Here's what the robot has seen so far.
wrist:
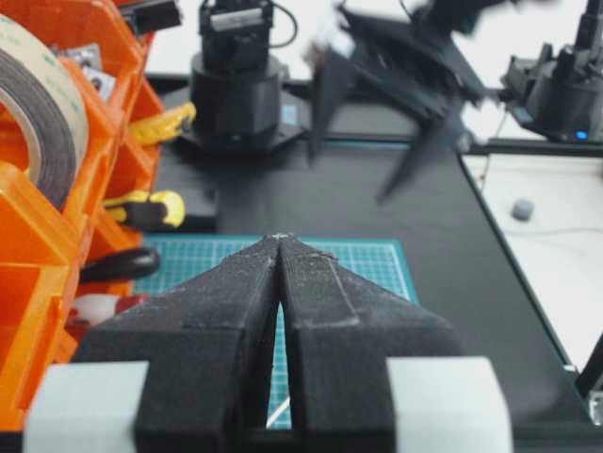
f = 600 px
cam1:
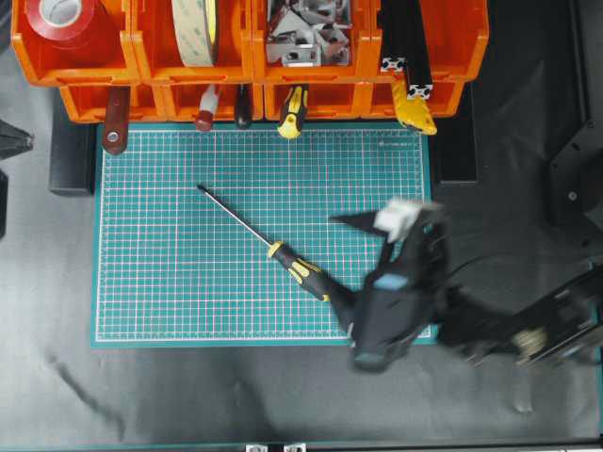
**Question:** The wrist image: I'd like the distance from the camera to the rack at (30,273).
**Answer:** It's roughly 0.259 m from the lens.

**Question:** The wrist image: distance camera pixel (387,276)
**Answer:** The depth is 0.566 m.

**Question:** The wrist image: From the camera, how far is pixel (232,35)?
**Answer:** Roughly 0.630 m from the viewpoint.

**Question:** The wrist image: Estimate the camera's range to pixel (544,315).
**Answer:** 0.553 m, roughly.

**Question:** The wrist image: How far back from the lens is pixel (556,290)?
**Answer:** Close to 1.573 m.

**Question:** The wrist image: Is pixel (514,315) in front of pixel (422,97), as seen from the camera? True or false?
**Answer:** false

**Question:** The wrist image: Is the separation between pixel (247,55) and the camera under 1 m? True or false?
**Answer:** true

